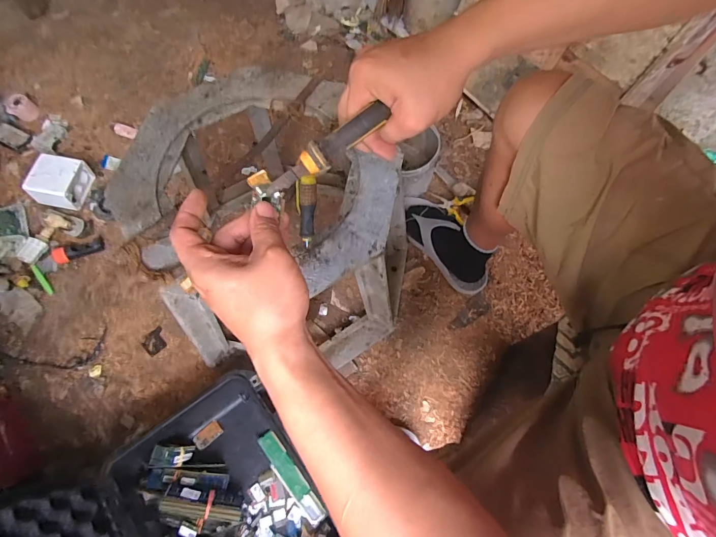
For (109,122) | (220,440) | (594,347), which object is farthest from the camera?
(109,122)

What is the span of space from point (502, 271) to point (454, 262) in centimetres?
12.7

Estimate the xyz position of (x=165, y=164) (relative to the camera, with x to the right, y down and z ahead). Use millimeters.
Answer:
(-279, -150, 545)

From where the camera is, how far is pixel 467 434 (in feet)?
2.502

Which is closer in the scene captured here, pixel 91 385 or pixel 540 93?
pixel 540 93

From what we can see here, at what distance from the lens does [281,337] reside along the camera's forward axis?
0.804 feet

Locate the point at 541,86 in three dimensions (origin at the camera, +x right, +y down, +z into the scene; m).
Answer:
(0.204, -0.202, 0.420)

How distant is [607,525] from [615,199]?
0.991 feet

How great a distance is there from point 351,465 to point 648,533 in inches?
9.90

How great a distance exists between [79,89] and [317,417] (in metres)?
1.244

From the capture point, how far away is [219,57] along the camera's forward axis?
111.3cm

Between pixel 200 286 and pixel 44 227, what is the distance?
86.5 cm

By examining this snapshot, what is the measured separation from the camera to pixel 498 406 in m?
0.778

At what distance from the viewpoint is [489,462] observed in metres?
0.331

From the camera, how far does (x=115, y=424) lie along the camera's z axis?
2.398 feet

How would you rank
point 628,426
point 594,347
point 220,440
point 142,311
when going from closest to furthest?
point 628,426, point 594,347, point 220,440, point 142,311

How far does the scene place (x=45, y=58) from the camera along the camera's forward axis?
1.088 meters

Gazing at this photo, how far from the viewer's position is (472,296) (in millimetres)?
851

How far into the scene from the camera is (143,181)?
1.755 ft

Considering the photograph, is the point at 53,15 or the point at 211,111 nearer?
the point at 211,111

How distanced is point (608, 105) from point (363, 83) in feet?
0.956

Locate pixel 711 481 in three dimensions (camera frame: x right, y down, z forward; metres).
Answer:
(0.194, 0.117, 0.207)

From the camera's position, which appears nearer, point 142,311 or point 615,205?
point 615,205
